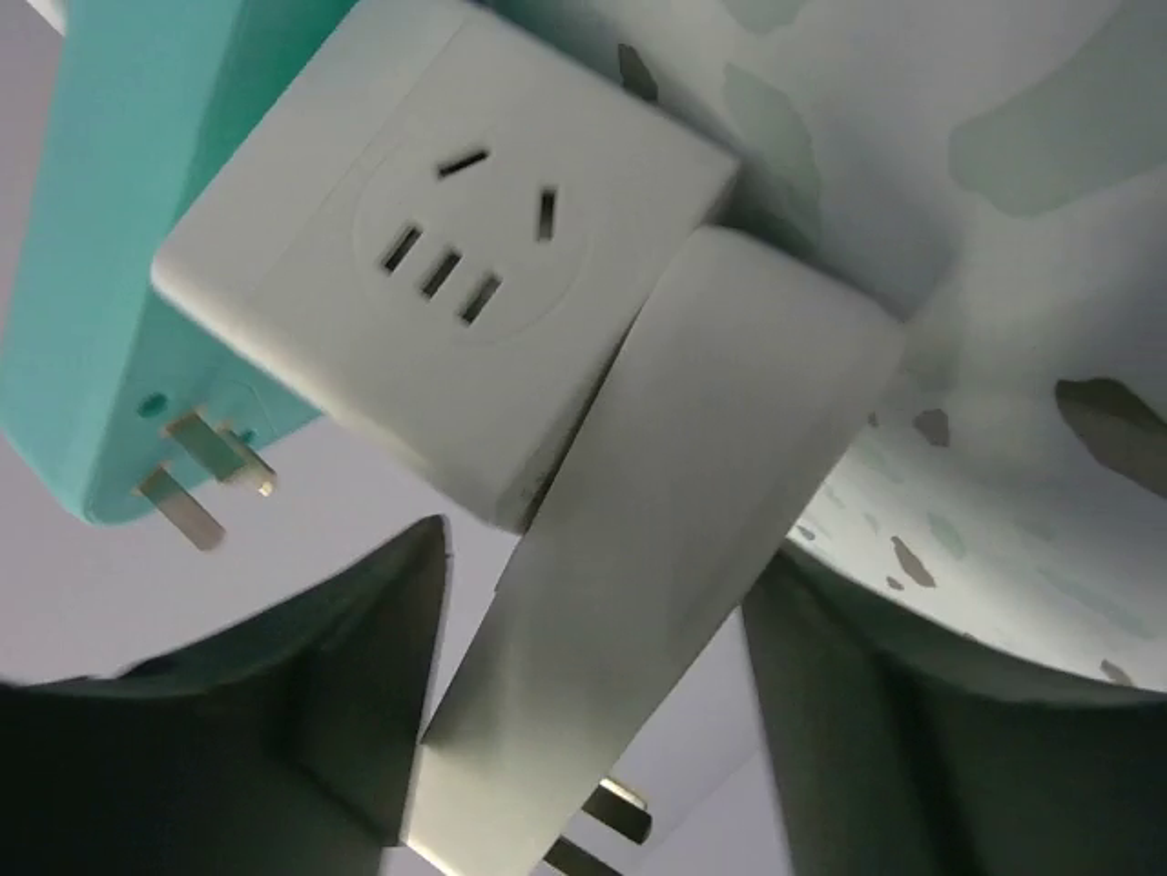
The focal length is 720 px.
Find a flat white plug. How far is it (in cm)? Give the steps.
Position in the image: (693, 475)
Edge pixels: (540, 510), (719, 626)
Apparent size = √((719 - 540)² + (626 - 510)²) = 213 px
Real size ≈ 2.9 cm
Depth = focal length × real size / apparent size = 720 × 2.9 / 213 = 9.8 cm
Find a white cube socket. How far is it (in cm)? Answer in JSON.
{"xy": [438, 256], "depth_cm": 9.9}
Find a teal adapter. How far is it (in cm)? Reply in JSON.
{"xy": [110, 238], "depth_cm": 12.1}
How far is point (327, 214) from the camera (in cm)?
10.1
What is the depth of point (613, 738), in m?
0.107
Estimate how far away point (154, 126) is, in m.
0.110
